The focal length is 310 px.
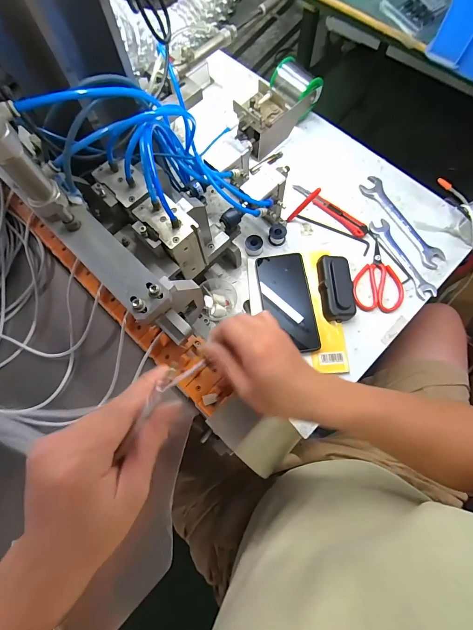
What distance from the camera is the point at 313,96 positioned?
0.571 meters

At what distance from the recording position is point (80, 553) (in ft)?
0.586

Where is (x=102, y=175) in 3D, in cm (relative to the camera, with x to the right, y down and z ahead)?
(-15.9, -16.5, 36.8)

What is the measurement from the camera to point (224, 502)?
489 mm

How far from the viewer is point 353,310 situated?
48.0 cm

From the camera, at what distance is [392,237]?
0.533 metres

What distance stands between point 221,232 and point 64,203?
0.656ft

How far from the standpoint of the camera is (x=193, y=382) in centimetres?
34.7

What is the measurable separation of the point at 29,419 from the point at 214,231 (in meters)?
0.327

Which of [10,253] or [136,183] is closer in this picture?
[136,183]

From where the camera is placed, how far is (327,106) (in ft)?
5.285

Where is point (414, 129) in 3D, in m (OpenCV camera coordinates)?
(0.736, -0.769, 1.283)

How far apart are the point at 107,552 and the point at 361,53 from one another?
1.921 meters

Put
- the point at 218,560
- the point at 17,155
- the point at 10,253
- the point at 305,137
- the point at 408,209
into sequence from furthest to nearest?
the point at 305,137
the point at 408,209
the point at 218,560
the point at 10,253
the point at 17,155

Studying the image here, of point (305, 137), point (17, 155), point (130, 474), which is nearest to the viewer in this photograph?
point (130, 474)

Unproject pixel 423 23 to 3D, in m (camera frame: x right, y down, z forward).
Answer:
(0.290, -0.453, 0.483)

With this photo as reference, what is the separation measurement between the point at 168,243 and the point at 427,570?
341mm

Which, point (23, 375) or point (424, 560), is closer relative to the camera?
point (424, 560)

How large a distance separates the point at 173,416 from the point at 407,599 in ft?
0.611

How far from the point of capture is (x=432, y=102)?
117.6cm

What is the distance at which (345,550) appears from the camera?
250 mm

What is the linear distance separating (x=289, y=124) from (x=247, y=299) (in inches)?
13.96

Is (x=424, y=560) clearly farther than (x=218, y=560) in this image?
No
